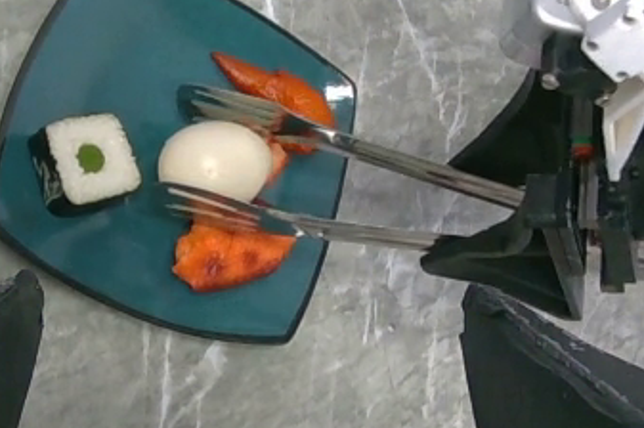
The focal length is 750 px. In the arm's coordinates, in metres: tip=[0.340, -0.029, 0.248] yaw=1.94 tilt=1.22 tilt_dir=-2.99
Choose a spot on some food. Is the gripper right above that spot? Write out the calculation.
Food: pixel (83, 157)
Going straight down, the gripper lands at: (9, 364)
Gap right in the image ≈ 0.016 m
Gap up in the image ≈ 0.094 m
Image right, in the arm's axes = (cos(yaw), sin(yaw)) = (cos(1.94), sin(1.94)) = (-0.361, 0.933)
Image up, in the arm's axes = (-sin(yaw), cos(yaw)) = (-0.933, -0.361)
Move = gap right × image right + gap up × image up = 0.016 × (-0.361, 0.933) + 0.094 × (-0.933, -0.361) = (-0.093, -0.019) m
Target = tip + move = (0.340, -0.029) + (-0.093, -0.019) = (0.247, -0.048) m
Length of the move = √((-0.093)² + (-0.019)²) = 0.095 m
Lined up (within 0.02 m)? 0.095 ≥ 0.02, so no
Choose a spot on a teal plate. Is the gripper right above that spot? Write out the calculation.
Teal plate: pixel (134, 27)
Going straight down, the gripper lands at: (9, 364)
Gap right in the image ≈ 0.040 m
Gap up in the image ≈ 0.175 m
Image right, in the arm's axes = (cos(yaw), sin(yaw)) = (cos(1.94), sin(1.94)) = (-0.361, 0.933)
Image up, in the arm's axes = (-sin(yaw), cos(yaw)) = (-0.933, -0.361)
Move = gap right × image right + gap up × image up = 0.040 × (-0.361, 0.933) + 0.175 × (-0.933, -0.361) = (-0.178, -0.026) m
Target = tip + move = (0.340, -0.029) + (-0.178, -0.026) = (0.162, -0.055) m
Length of the move = √((-0.178)² + (-0.026)²) = 0.180 m
Lined up (within 0.02 m)? 0.180 ≥ 0.02, so no
